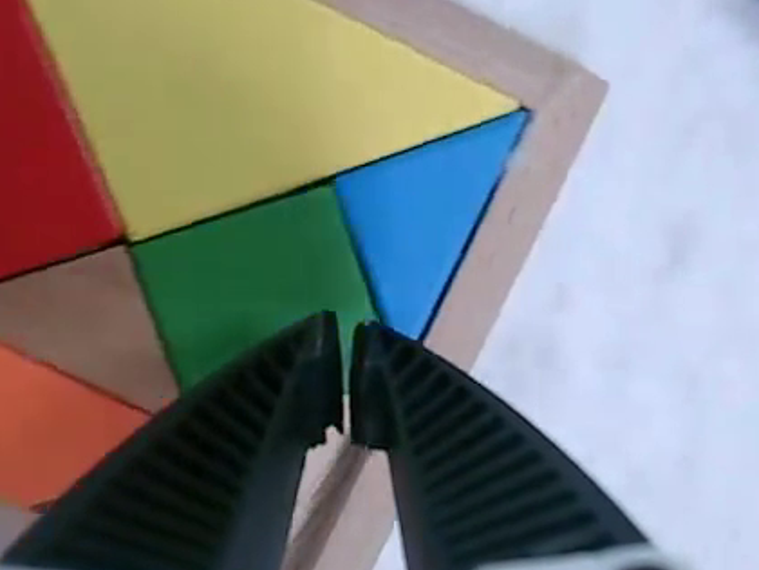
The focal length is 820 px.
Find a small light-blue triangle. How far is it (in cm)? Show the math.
Position in the image: (420, 216)
Edges: (356, 169), (474, 228)
Span in the image = sqrt((474 - 356)^2 + (228 - 169)^2) = 132 px
Real span: about 2.3 cm
Depth = focal length * real span / span in the image = 820 * 2.3 / 132 = 14.3 cm
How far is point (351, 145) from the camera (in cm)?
14.0
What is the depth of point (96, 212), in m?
0.14
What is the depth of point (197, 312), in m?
0.14
